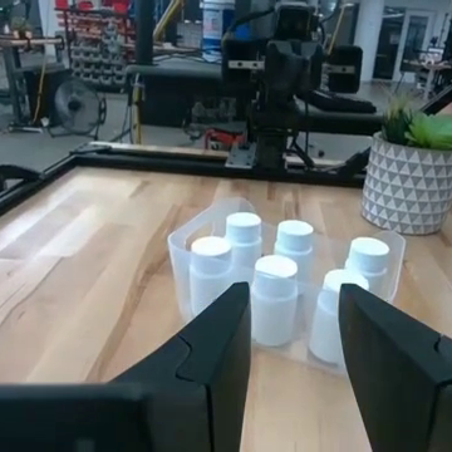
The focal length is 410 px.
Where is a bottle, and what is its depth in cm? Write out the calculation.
Pixel: (274, 294)
Edge pixels: (274, 255), (274, 345)
Size in the image = 345 - 255 = 90 px
Physical size: about 8.0 cm
Depth = focal length * physical size / size in the image = 410 * 8.0 / 90 = 36.4 cm
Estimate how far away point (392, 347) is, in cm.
7.2
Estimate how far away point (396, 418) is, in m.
0.072
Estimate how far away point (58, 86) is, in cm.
432.6
